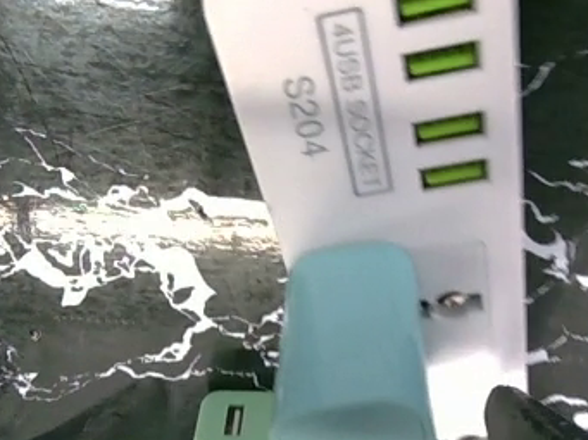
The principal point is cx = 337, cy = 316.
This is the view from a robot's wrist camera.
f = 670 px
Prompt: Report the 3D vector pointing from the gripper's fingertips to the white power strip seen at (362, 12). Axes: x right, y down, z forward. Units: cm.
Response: (0.6, -6.7, -4.3)

